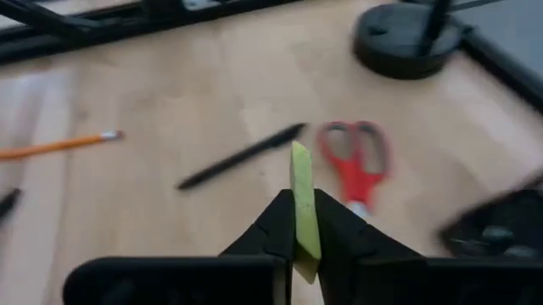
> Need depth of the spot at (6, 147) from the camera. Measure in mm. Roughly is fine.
302 millimeters
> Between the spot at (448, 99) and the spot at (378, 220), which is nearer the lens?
the spot at (378, 220)
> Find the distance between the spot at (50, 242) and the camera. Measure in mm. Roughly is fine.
238 millimeters
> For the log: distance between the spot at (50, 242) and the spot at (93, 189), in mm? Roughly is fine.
56 millimeters
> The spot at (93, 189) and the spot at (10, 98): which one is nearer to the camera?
the spot at (93, 189)
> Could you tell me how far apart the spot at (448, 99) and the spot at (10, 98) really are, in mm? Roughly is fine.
539 millimeters
